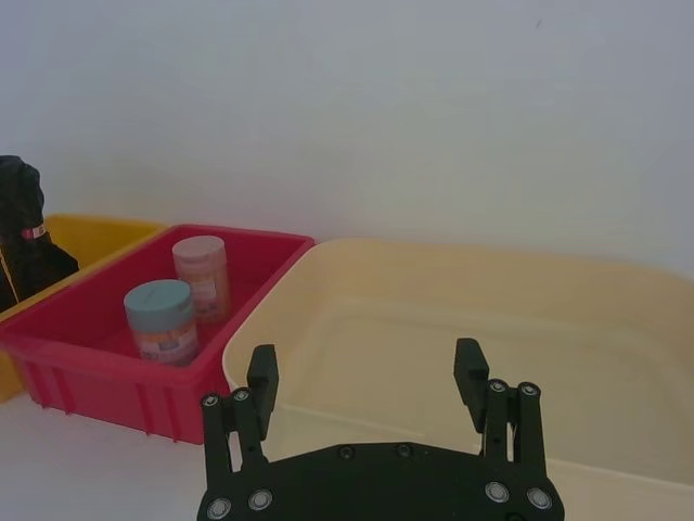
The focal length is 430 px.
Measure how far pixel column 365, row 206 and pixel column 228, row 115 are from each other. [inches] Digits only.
6.9
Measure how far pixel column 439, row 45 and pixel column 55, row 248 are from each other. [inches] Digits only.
17.4
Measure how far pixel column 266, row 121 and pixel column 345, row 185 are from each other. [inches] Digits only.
4.2
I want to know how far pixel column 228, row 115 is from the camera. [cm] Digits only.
45.4
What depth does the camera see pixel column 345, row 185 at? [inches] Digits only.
17.7
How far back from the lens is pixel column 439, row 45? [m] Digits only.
0.369
